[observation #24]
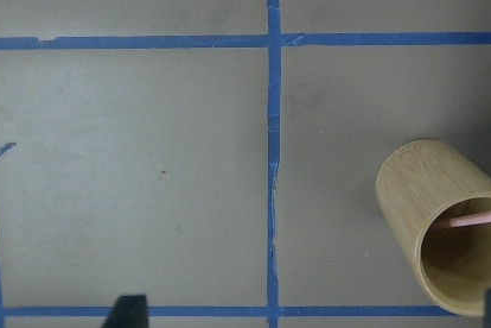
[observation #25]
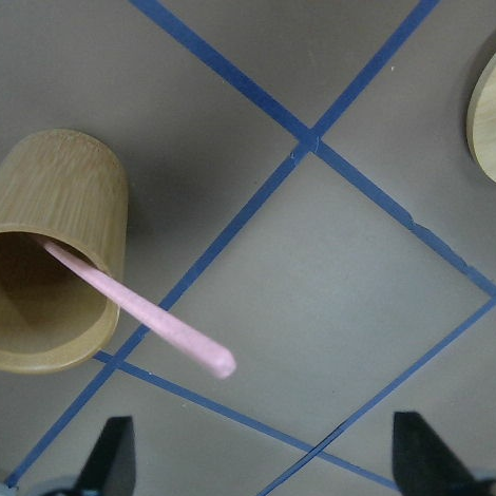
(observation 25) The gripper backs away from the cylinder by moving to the right.
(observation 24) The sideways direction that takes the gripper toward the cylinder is right.
